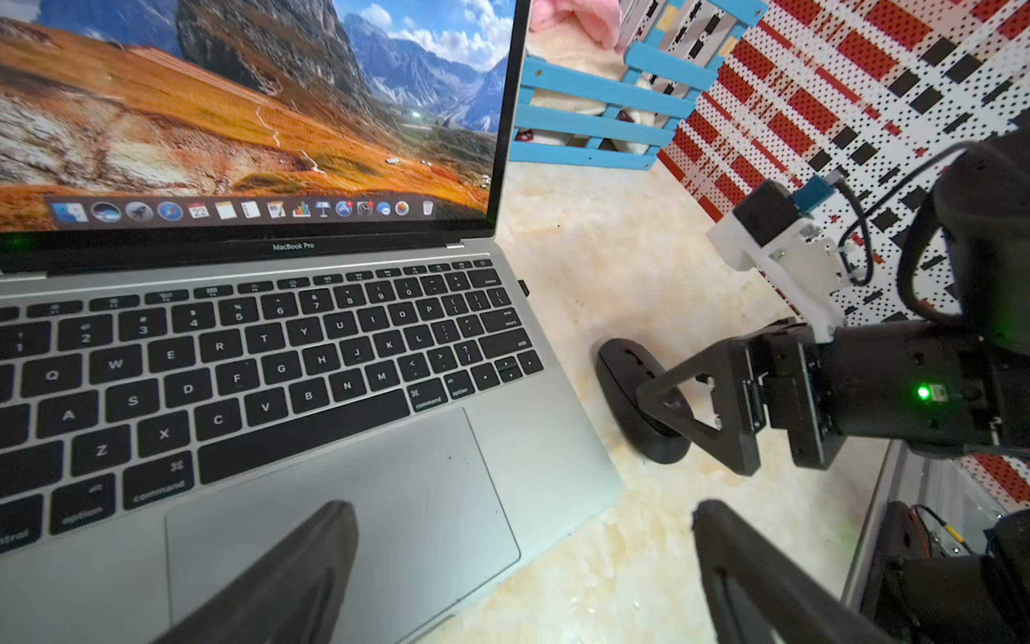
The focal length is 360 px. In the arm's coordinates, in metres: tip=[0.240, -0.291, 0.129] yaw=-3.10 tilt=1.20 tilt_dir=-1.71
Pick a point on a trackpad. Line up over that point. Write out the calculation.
Trackpad: at (434, 533)
Where the gripper would land: (423, 575)
Error right in the image ≈ 0.003 m
Error up in the image ≈ 0.017 m
Image right, in the arm's axes = (cos(yaw), sin(yaw)) = (cos(-3.10), sin(-3.10)) = (-0.999, -0.042)
Image up, in the arm's axes = (-sin(yaw), cos(yaw)) = (0.042, -0.999)
Move = error right × image right + error up × image up = 0.003 × (-0.999, -0.042) + 0.017 × (0.042, -0.999) = (-0.002, -0.017) m
Goal = tip + move = (0.240, -0.291) + (-0.002, -0.017) = (0.238, -0.308) m
Distance to move = √((-0.002)² + (-0.017)²) = 0.017 m
Lined up before the move (within 0.02 m)? 0.017 < 0.02, so yes
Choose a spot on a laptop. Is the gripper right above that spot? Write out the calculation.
Laptop: at (273, 341)
Where the gripper would land: (423, 575)
Error right in the image ≈ -0.101 m
Error up in the image ≈ 0.096 m
Image right, in the arm's axes = (cos(yaw), sin(yaw)) = (cos(-3.10), sin(-3.10)) = (-0.999, -0.042)
Image up, in the arm's axes = (-sin(yaw), cos(yaw)) = (0.042, -0.999)
Move = error right × image right + error up × image up = -0.101 × (-0.999, -0.042) + 0.096 × (0.042, -0.999) = (0.105, -0.092) m
Goal = tip + move = (0.240, -0.291) + (0.105, -0.092) = (0.345, -0.383) m
Distance to move = √(0.105² + (-0.092)²) = 0.140 m
Lined up (within 0.02 m)? 0.140 ≥ 0.02, so no
